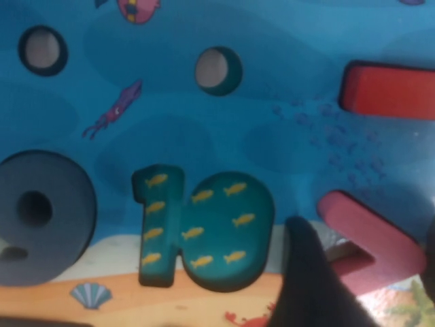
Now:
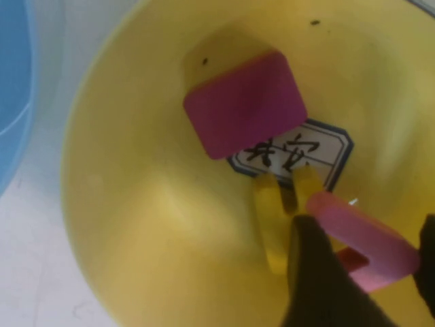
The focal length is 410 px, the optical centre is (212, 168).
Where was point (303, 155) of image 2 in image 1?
out of view
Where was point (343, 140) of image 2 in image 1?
out of view
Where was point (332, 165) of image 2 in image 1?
out of view
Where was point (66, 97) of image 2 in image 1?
out of view
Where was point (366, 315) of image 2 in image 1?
on the gripper
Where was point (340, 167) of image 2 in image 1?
out of view
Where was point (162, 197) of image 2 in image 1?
out of view
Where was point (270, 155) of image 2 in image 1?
out of view
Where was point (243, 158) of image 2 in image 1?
out of view
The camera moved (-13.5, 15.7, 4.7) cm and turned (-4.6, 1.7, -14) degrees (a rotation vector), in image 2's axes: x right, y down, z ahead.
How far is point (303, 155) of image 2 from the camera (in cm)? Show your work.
In image 1: out of view, so can't triangulate
Estimated depth ≈ 13.8 cm
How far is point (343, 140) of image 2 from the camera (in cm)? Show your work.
In image 1: out of view, so can't triangulate
Estimated depth ≈ 13.6 cm
